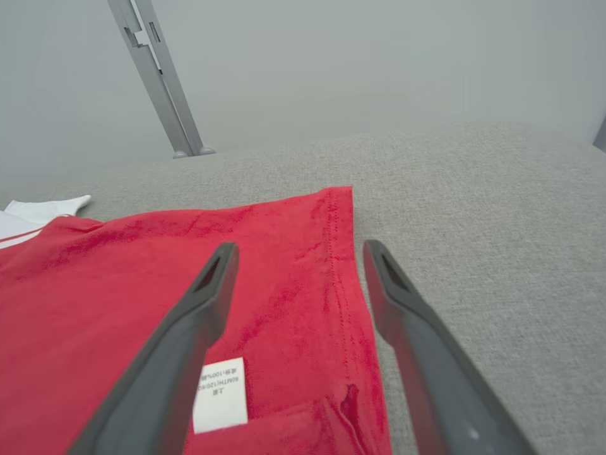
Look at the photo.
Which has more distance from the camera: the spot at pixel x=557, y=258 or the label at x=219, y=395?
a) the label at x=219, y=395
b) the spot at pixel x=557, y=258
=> b
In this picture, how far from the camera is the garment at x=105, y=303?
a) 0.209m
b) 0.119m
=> a
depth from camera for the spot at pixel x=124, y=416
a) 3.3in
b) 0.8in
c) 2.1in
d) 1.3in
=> c
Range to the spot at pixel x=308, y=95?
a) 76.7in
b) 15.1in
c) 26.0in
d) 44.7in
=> c
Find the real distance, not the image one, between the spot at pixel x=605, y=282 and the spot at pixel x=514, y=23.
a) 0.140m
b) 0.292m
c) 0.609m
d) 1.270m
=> c
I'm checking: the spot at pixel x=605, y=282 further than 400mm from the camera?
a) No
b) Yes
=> a
